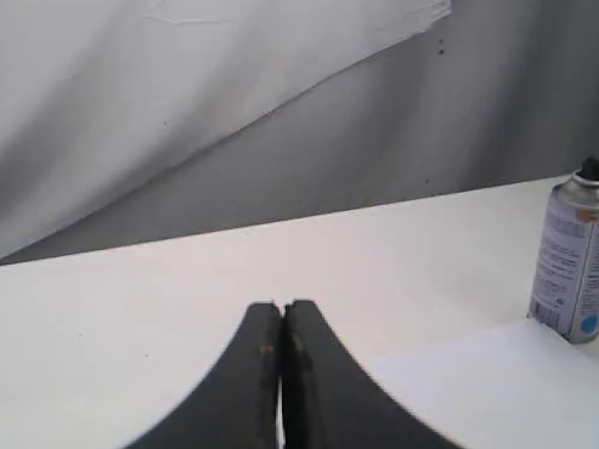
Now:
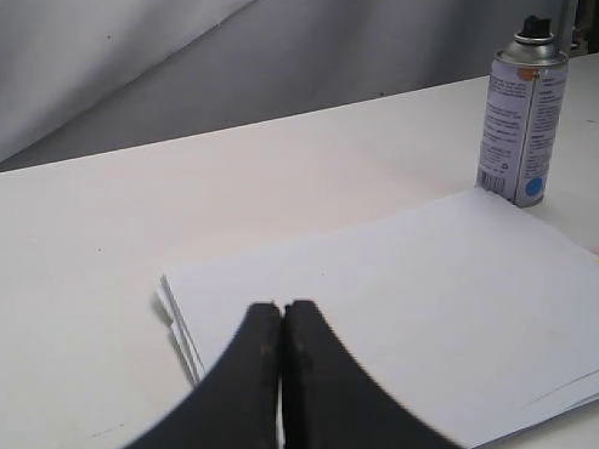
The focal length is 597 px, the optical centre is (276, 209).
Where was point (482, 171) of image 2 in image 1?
[536, 302]
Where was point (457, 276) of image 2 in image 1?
[510, 426]
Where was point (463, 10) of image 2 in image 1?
[512, 103]
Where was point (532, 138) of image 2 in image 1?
[589, 278]
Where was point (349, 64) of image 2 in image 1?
[395, 152]
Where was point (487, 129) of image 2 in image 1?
[543, 261]
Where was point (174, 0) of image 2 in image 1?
[229, 89]
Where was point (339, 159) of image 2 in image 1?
[386, 270]
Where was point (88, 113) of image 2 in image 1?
[138, 192]
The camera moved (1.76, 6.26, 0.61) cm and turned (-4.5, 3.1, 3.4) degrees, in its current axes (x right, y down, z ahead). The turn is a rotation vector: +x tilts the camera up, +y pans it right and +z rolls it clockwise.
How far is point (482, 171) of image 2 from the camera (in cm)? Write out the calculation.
Match in image 1: (536, 302)
Lens distortion: small
With the camera's turn undone = (536, 302) rotated by (4.5, -3.1, -3.4) degrees = (500, 239)
Disparity in y = 239 - 171 = 68 px
Pixels from centre = 239 - 209 = 30 px
Depth = (focal length * move down - pixels from centre * move ahead) / disparity = (597 * 6.26 - 30 * 0.61) / 68 = (3737.22 - 18.3) / 68 = 3718.92 / 68 = 54.7 cm
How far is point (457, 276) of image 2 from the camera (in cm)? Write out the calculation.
Match in image 1: (510, 426)
Lens distortion: small
With the camera's turn undone = (510, 426) rotated by (4.5, -3.1, -3.4) degrees = (479, 358)
Disparity in y = 358 - 276 = 82 px
Pixels from centre = 358 - 209 = 149 px
Depth = (focal length * move down - pixels from centre * move ahead) / disparity = (597 * 6.26 - 149 * 0.61) / 82 = (3737.22 - 90.89) / 82 = 3646.33 / 82 = 44.5 cm
